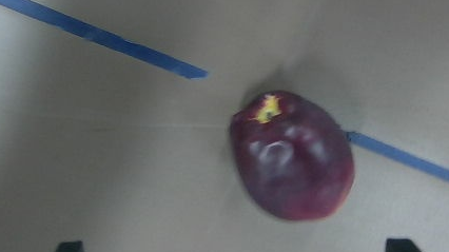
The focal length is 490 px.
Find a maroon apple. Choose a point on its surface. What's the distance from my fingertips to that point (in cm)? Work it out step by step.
Where the fingertips would meet: at (231, 250), depth ≈ 16.0 cm
Maroon apple: at (292, 154), depth ≈ 32.0 cm
Forward = object depth - fingertip depth = 32.0 - 16.0 = 16.0 cm
Right of the fingertips ≈ 5.2 cm
Down from the fingertips ≈ -0.5 cm
Total distance = √(forward² + right² + down²) = √(16.0² + 5.2² + (-0.5)²) = 16.8 cm
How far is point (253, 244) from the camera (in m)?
0.381
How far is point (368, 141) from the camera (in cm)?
37.3
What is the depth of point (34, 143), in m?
0.336
